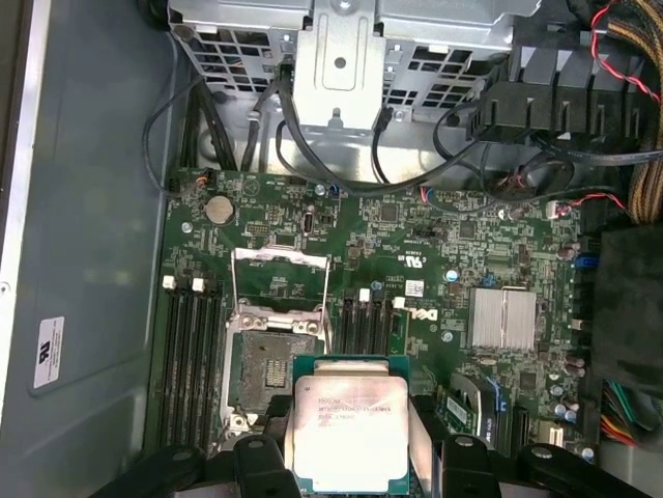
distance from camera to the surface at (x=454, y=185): 31.4 centimetres.
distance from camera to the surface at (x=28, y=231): 15.9 centimetres.
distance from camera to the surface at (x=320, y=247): 30.0 centimetres.
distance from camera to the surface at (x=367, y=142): 31.7 centimetres.
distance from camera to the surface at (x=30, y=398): 17.6 centimetres.
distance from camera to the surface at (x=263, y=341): 29.2 centimetres.
